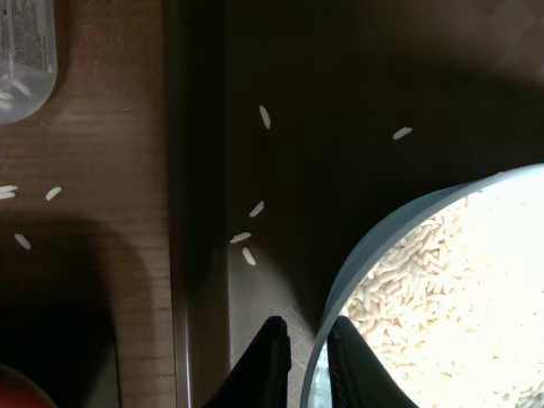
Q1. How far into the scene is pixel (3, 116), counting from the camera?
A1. 11.1 centimeters

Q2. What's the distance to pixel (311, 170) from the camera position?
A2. 11.9 centimeters

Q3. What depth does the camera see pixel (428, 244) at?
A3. 11.5 centimeters

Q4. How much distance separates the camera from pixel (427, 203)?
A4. 11.3 centimeters

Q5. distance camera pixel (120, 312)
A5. 12.8 centimeters

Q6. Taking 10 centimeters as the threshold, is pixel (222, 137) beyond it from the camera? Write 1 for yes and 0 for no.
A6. 1

